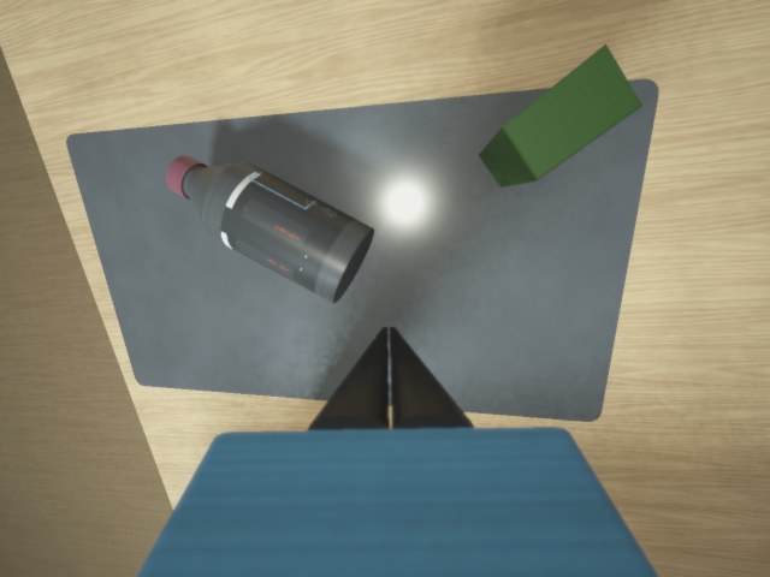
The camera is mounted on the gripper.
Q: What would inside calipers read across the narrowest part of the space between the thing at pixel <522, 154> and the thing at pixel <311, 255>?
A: ~4 in.
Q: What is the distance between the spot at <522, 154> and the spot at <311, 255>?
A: ~5 in.
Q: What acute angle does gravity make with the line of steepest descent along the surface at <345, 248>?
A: ~57°.
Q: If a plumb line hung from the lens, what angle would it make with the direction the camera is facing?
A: ~19°.
